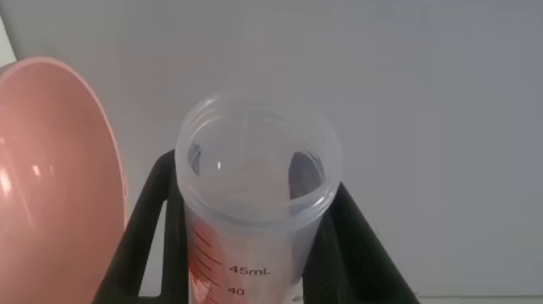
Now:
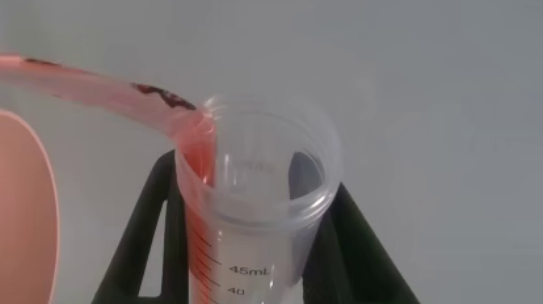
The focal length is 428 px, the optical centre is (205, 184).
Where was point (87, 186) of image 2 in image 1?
[146, 143]
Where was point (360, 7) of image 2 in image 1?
out of view
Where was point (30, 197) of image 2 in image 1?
[92, 152]
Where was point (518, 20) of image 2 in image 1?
out of view
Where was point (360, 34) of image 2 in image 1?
out of view
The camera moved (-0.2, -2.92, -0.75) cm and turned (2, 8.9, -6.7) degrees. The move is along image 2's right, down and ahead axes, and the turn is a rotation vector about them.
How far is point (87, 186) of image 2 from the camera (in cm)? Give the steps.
Same point in image 1: (146, 143)
Lens distortion: small
Corrected for the turn = (146, 143) rotated by (-2, -8.9, 6.7) degrees = (81, 146)
Shift in y = 146 - 186 = -40 px
Pixels from centre = 146 - 184 = -38 px
Depth = (focal length * move down - pixels from centre * move ahead) / shift = (428 * (-2.92) - (-38) * (-0.75)) / (-40) = (-1249.76 - 28.5) / (-40) = -1278.26 / (-40) = 32.0 cm
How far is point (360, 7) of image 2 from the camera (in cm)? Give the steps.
Same point in image 1: out of view, so can't triangulate
Depth ≈ 24.8 cm
